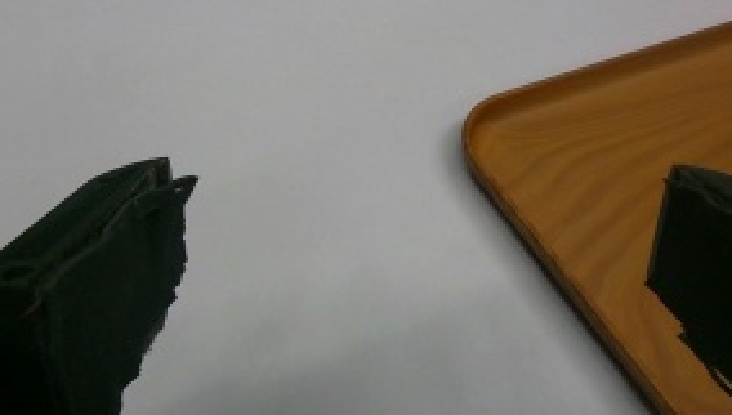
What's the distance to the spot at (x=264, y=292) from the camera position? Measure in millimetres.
Around 212 millimetres
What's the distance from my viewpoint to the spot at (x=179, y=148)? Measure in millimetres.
Around 258 millimetres
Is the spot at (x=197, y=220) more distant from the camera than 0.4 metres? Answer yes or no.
No
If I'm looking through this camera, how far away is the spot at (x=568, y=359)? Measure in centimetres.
Around 19.9 centimetres
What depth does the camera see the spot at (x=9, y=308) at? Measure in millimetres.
Around 62 millimetres
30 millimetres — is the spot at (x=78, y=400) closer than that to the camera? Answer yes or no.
No
